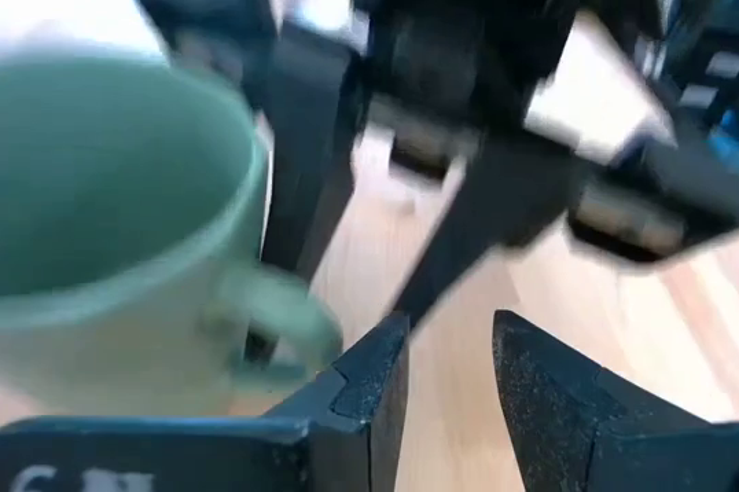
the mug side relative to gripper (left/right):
Left
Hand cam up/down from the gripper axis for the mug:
Up
